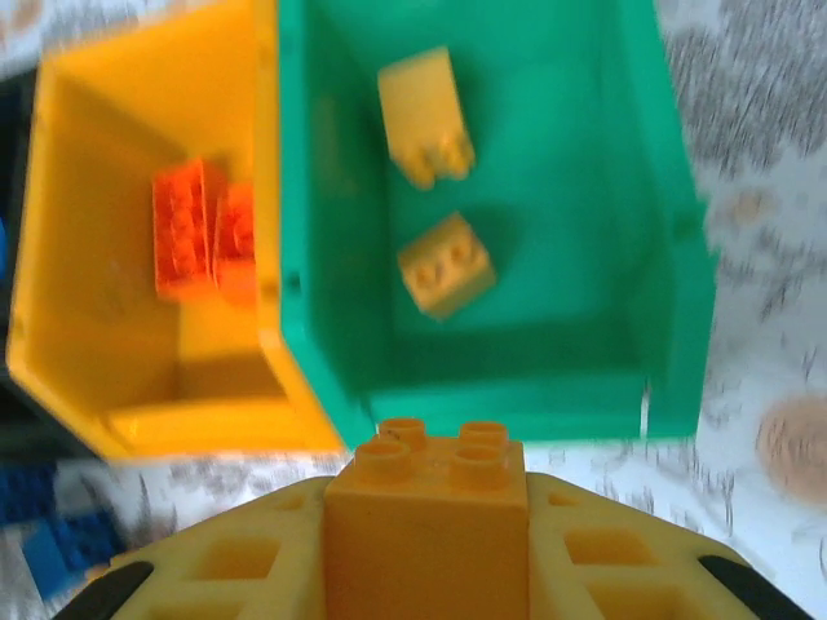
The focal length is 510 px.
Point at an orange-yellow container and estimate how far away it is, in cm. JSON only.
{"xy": [147, 375], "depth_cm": 24.0}
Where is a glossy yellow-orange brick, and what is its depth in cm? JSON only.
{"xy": [427, 513], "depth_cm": 6.9}
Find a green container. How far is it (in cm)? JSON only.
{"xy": [584, 209], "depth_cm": 20.9}
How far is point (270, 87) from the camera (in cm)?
17.7
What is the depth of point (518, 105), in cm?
22.6
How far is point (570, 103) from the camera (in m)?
0.22
